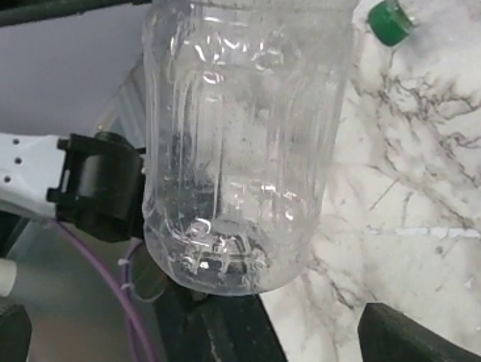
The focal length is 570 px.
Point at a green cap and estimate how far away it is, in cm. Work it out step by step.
Location: (388, 23)
Opposite edges: (375, 5), (401, 40)
Size in pixels = √((401 - 375)² + (40 - 5)²) = 44 px
Actual size ≈ 3.1 cm
Distance = focal length × actual size / size in pixels = 570 × 3.1 / 44 = 40.2 cm
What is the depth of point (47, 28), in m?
0.707
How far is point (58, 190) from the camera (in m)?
0.480
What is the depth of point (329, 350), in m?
0.423
